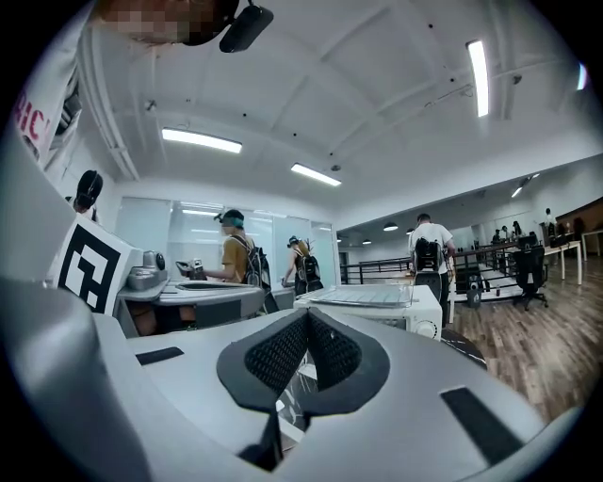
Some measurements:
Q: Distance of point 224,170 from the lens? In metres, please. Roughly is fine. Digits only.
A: 3.04
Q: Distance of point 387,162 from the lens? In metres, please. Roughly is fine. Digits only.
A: 3.02
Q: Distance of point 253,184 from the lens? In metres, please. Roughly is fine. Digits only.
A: 3.39
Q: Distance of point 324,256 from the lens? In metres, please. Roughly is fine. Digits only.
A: 4.14
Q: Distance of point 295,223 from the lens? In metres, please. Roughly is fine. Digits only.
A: 3.80
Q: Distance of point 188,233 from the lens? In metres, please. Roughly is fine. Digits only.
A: 2.50
